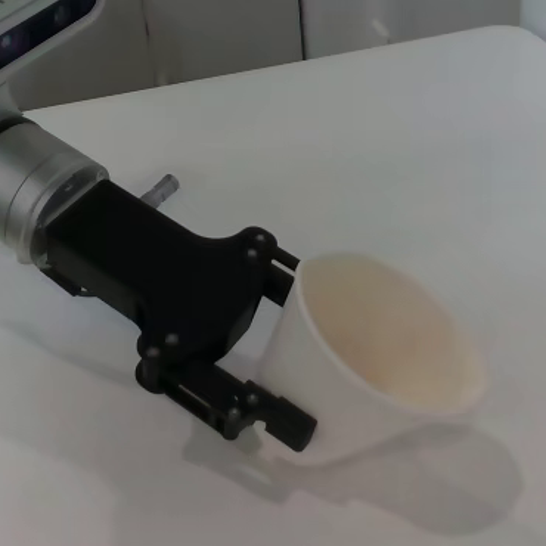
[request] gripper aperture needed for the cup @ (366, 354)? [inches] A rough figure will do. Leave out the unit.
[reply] 3
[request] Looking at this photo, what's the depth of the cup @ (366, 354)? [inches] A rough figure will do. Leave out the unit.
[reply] 16
